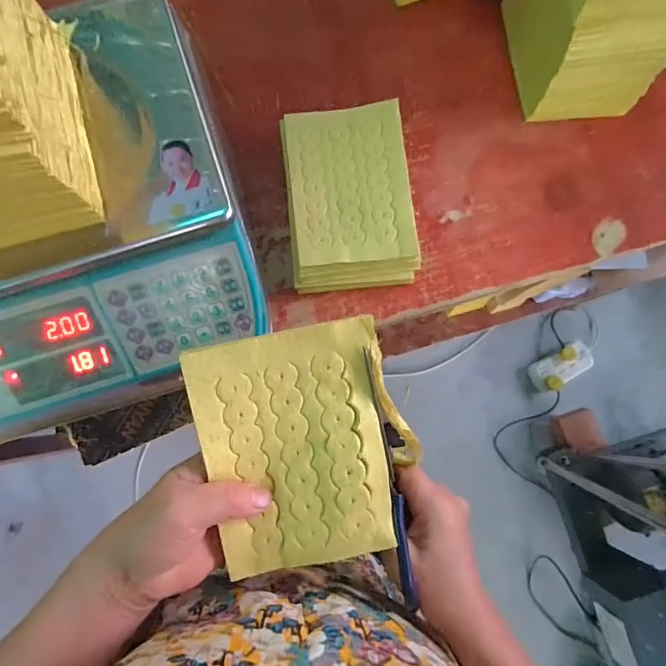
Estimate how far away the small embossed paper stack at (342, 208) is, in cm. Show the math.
Endpoints: (340, 110), (359, 288)
True size ≈ 18.2 cm
Apparent size = √((359 − 340)² + (288 − 110)²) = 179 px
Focal length ≈ 400 px
Depth = focal length × true size / apparent size = 400 × 18.2 / 179 = 40.7 cm
